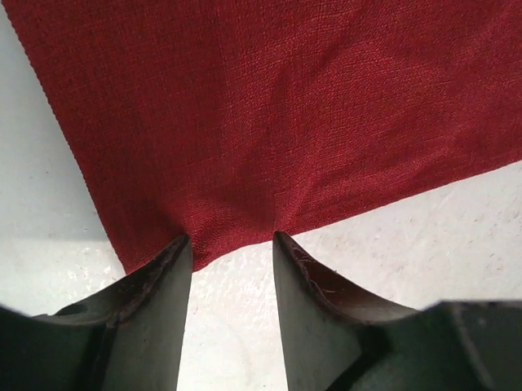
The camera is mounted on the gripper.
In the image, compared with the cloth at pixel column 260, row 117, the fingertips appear lower.
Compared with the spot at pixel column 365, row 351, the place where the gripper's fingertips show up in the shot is higher.
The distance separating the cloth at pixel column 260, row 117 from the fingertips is 53 mm.
